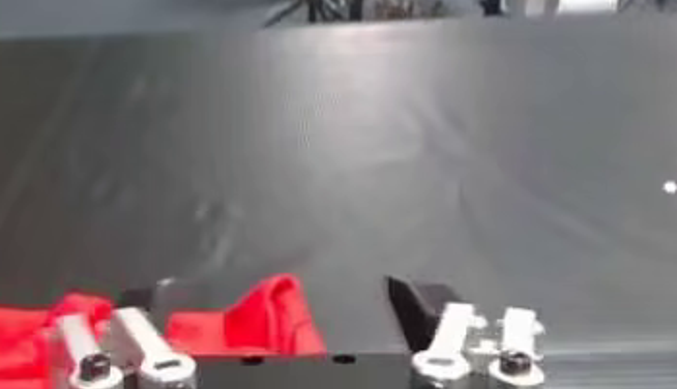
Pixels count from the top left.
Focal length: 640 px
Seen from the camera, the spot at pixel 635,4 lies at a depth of 277.4 cm.
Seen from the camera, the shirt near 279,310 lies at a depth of 24.8 cm.
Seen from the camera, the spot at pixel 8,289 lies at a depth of 27.9 cm.
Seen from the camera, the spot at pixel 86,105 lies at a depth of 42.0 cm.
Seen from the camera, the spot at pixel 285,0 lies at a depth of 300.2 cm.
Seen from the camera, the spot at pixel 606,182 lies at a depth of 35.8 cm.
